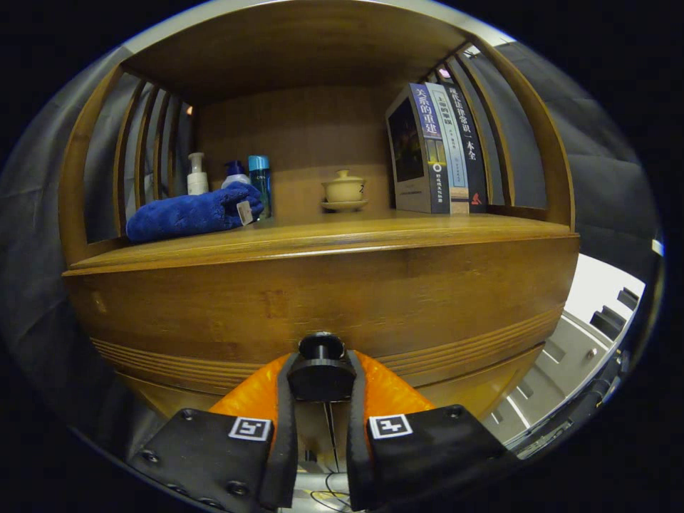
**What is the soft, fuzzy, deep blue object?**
It is a rolled or folded towel.

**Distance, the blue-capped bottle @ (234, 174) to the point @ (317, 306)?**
40.3 centimeters

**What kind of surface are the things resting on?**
They are resting on a brown wooden shelf with slatted sides.

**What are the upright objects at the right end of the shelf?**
They are books standing side by side.

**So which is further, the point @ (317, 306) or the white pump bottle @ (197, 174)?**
the white pump bottle

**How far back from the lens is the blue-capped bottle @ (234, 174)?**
40.8 centimeters

